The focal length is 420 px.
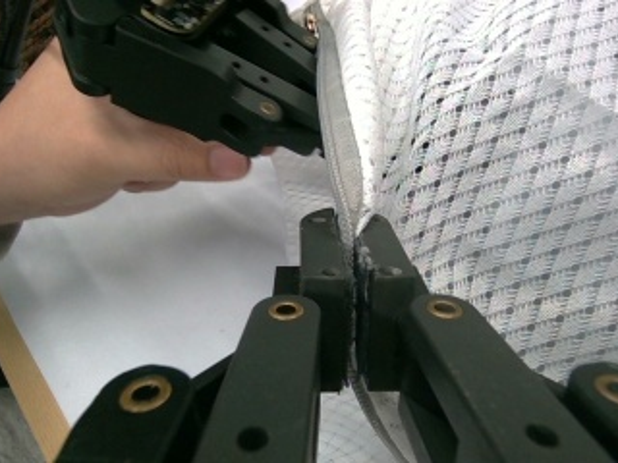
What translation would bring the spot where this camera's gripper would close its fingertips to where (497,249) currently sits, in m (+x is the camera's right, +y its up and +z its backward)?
(0.062, -0.001, -0.049)

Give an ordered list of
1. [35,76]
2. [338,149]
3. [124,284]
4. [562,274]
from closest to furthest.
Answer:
1. [338,149]
2. [562,274]
3. [35,76]
4. [124,284]

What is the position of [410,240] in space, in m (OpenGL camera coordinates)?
(0.041, -0.004, -0.170)

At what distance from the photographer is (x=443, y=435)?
0.215 feet

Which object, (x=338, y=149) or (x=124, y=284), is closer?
(x=338, y=149)

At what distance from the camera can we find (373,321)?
0.08 m

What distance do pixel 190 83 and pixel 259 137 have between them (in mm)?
28

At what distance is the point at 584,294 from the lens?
0.14 meters

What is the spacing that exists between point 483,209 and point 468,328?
108 mm

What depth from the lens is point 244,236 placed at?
0.837 ft

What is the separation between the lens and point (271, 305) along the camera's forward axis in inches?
2.89

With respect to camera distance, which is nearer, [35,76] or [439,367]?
[439,367]

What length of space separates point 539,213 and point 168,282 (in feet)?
0.67

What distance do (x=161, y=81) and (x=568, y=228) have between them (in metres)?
0.15

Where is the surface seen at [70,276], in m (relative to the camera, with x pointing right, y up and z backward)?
(-0.162, -0.031, -0.286)

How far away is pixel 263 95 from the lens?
14.1 centimetres

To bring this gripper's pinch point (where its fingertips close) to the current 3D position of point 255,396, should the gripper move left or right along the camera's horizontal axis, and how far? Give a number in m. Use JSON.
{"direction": "left", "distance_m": 0.018}

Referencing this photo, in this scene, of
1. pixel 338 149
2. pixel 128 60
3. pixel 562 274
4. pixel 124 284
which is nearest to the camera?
pixel 338 149

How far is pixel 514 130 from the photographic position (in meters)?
0.16

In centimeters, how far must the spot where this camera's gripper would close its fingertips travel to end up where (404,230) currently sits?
6.4

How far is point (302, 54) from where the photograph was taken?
0.16 m

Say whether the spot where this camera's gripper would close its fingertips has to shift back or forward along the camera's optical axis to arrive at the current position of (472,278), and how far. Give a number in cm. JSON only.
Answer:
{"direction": "forward", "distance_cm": 5.2}

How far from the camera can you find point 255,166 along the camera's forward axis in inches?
11.01

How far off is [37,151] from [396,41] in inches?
5.92

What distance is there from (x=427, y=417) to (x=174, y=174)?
0.14 meters

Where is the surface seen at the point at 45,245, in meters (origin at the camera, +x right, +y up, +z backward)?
(-0.194, -0.011, -0.310)

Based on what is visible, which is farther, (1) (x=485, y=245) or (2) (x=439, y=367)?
(1) (x=485, y=245)
